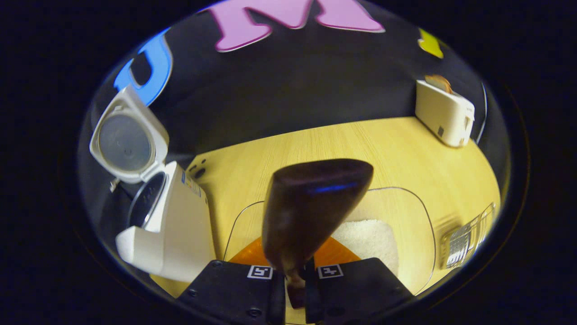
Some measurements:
closer to camera: the worktop at (x=316, y=144) or the surface at (x=401, y=170)? Return JSON.
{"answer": "surface at (x=401, y=170)"}
Any idea how far the surface at (x=401, y=170) is from the worktop at (x=316, y=144)? Measure in centimetres. Return JSON.
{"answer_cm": 23.4}
For this photo, is the surface at (x=238, y=86) or the surface at (x=232, y=196) closer to the camera? Return JSON.
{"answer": "surface at (x=238, y=86)"}
How far is the surface at (x=337, y=86) from me, looking through this camera? Measure in centimetres. Return JSON.
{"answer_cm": 29.6}
Estimate how far from the lens the surface at (x=336, y=155) is. Measure in centimetres. Return JSON.
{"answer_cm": 33.3}
Tell me how far into the scene the surface at (x=299, y=89) sits, measured from the camera. Measure in centimetres. Return JSON.
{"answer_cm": 30.7}
how far between the surface at (x=336, y=155) and the surface at (x=197, y=90)
Measure in centimetres. Return JSON.
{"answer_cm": 39.8}
what is distance of the surface at (x=197, y=90) to the camera
Measure in centimetres. Return JSON.
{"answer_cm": 26.3}
